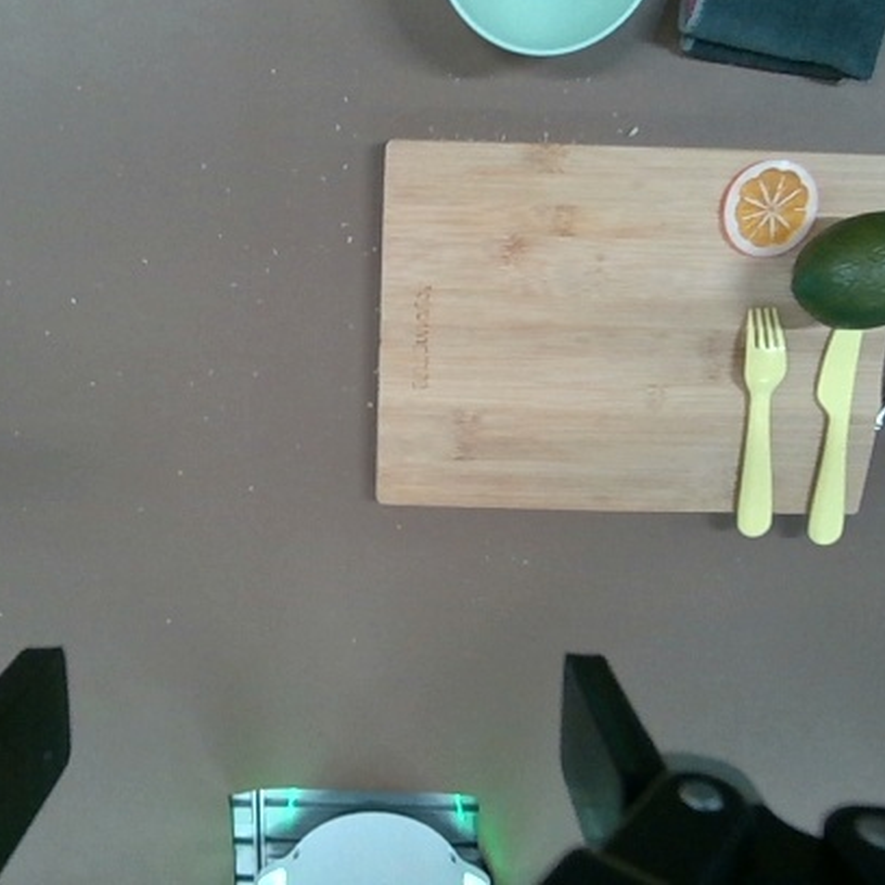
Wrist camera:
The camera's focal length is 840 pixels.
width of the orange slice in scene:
6 cm
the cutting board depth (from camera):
52 cm
